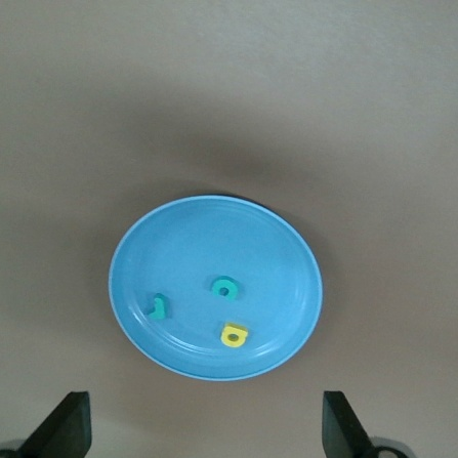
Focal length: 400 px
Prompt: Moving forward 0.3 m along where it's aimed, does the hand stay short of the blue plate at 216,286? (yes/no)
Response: No

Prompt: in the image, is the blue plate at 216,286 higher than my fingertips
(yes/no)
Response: Yes

